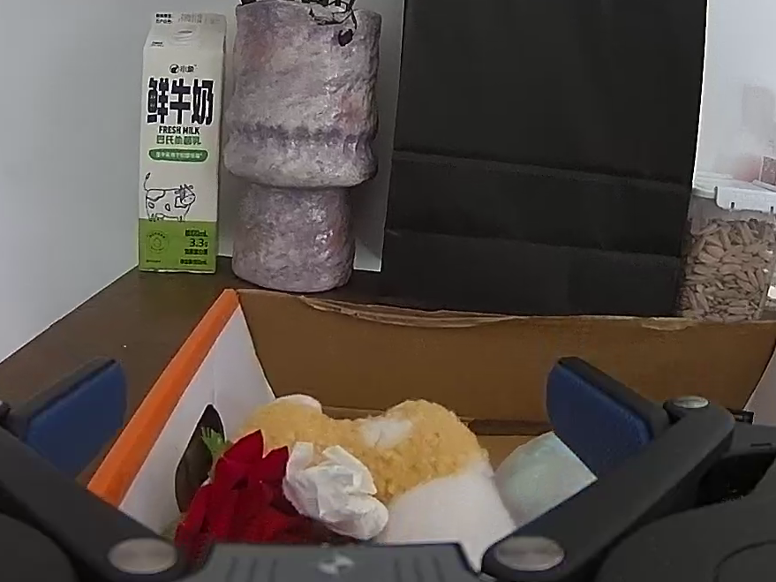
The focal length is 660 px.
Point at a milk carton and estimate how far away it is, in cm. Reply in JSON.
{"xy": [181, 140], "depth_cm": 56.3}
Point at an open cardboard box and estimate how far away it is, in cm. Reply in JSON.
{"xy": [477, 361], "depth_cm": 33.9}
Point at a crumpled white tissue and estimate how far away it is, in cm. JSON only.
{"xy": [331, 489], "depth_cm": 19.1}
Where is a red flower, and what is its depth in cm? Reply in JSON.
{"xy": [247, 485], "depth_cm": 18.9}
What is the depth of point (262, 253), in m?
0.561
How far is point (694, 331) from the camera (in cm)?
32.7
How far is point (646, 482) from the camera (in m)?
0.071
